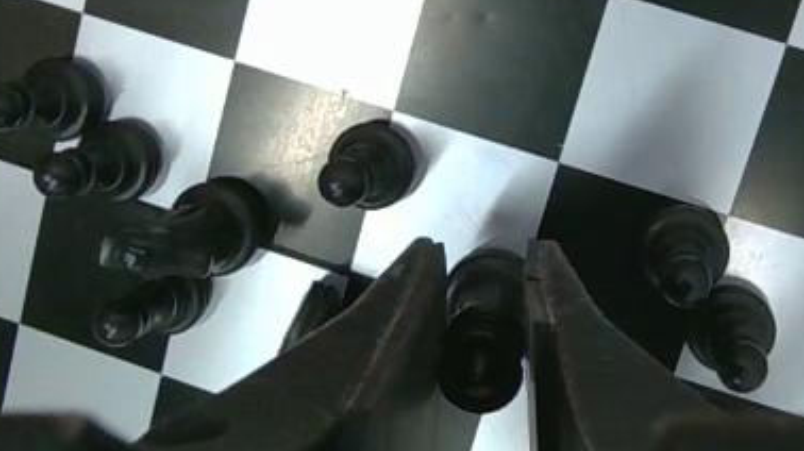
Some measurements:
The distance between the lens and the black pawn @ (369, 171) is 15 cm.
